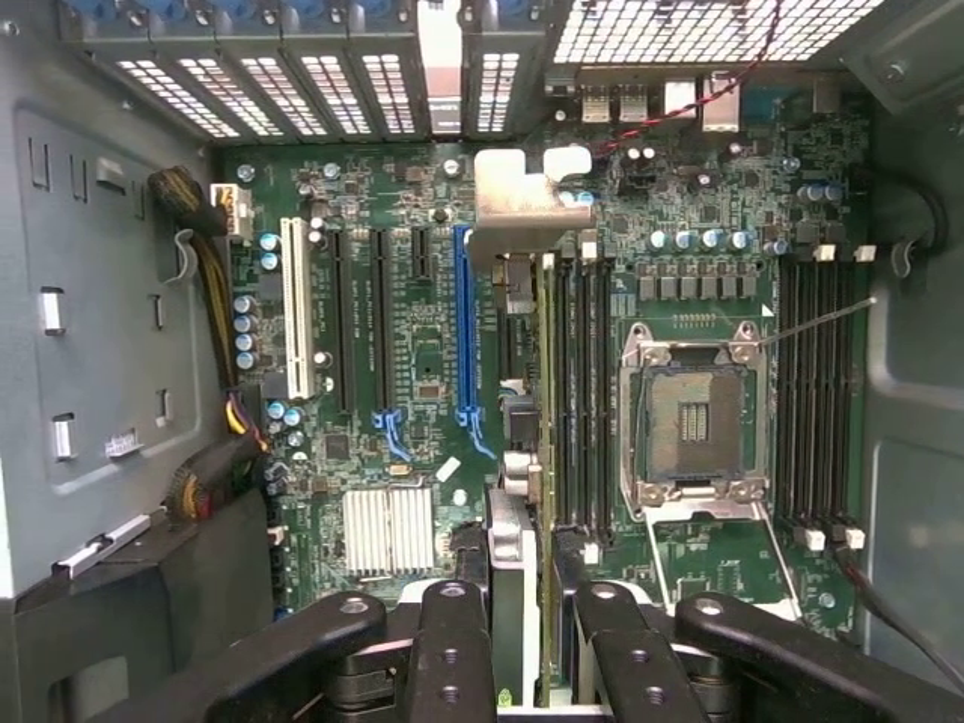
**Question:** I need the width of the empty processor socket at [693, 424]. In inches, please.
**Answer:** About 1.9 inches.

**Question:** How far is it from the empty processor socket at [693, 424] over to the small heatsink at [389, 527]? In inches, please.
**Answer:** It's about 6.4 inches.

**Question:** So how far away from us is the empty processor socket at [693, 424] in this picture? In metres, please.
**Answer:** It's roughly 0.303 metres from the lens.

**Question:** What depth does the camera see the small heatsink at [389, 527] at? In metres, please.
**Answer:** Roughly 0.296 metres from the viewpoint.

